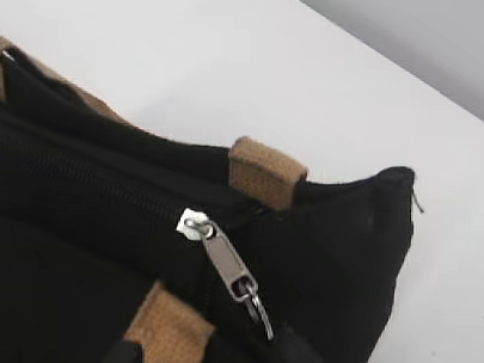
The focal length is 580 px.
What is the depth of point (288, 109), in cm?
41.6
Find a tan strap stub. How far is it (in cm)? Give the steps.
Position in the image: (262, 172)
Endpoints: (229, 157), (294, 189)
Size in pixels = √((294 − 229)² + (189 − 157)²) = 72 px
Physical size ≈ 2.2 cm
Distance = focal length × physical size ÷ size in pixels = 580 × 2.2 ÷ 72 = 17.7 cm
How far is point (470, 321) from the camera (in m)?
0.352
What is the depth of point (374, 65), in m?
0.429
